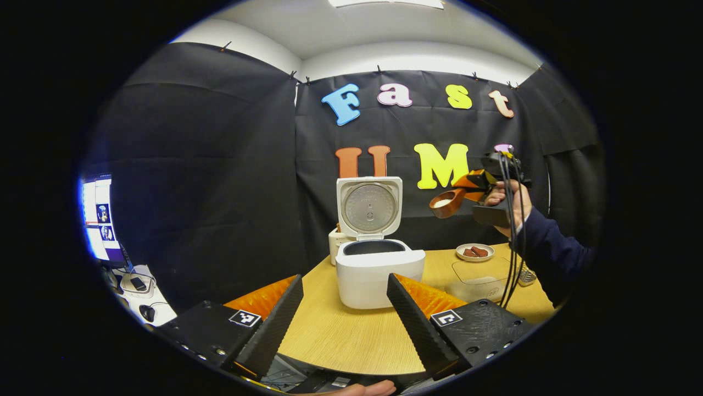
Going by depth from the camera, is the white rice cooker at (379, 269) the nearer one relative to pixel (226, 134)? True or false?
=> True
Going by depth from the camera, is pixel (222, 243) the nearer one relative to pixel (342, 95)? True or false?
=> True
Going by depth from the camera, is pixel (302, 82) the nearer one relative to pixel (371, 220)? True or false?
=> False
